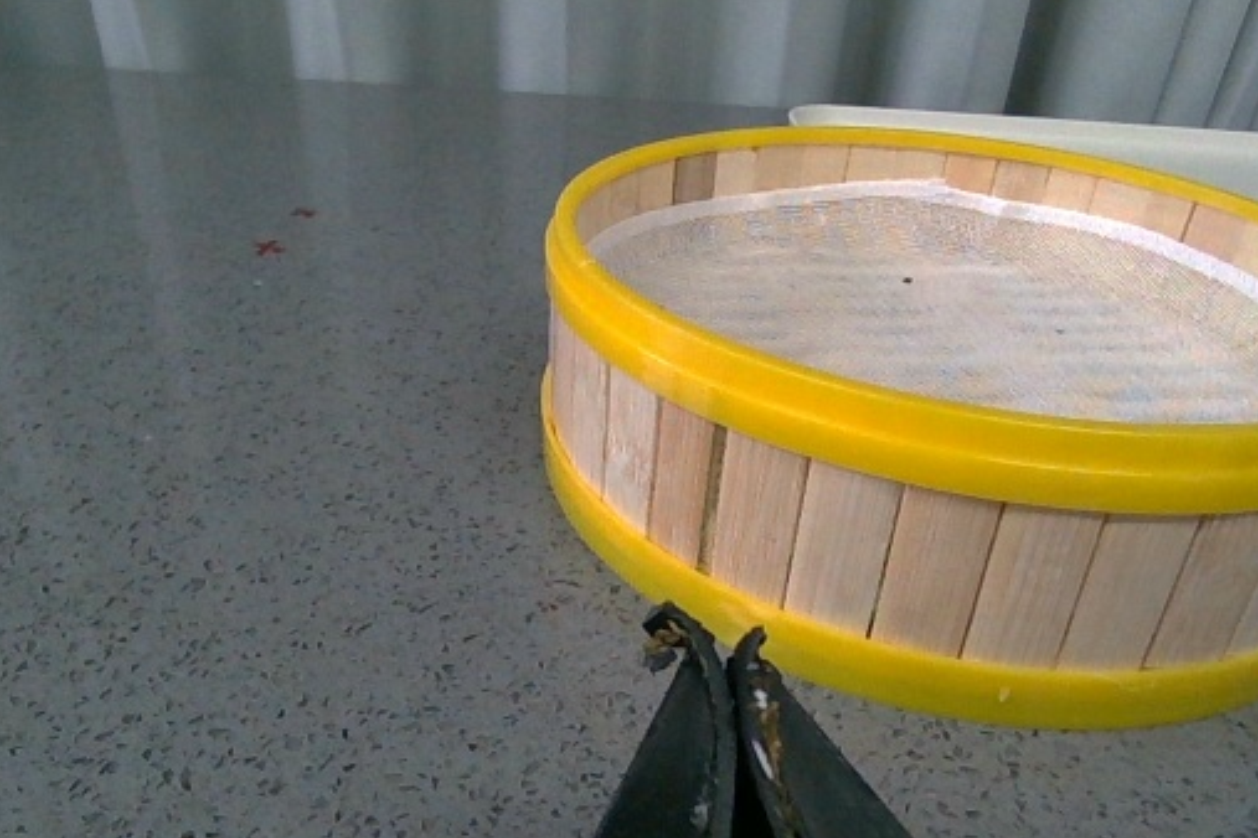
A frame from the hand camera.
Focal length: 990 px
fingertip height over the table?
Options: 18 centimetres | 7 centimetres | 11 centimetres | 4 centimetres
7 centimetres
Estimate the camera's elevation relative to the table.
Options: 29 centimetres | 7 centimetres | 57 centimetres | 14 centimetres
14 centimetres
